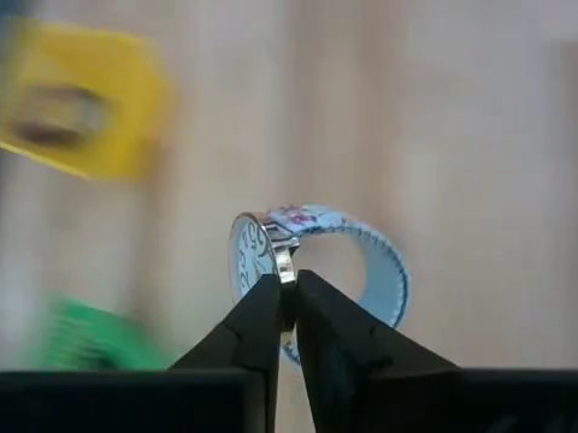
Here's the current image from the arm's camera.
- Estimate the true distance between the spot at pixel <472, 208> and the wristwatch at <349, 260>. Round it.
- About 0.08 m.
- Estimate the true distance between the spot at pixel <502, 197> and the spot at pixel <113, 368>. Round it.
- About 0.28 m.
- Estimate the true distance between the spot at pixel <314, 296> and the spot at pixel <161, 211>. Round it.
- About 0.25 m.
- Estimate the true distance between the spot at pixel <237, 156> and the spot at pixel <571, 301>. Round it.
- About 0.23 m.
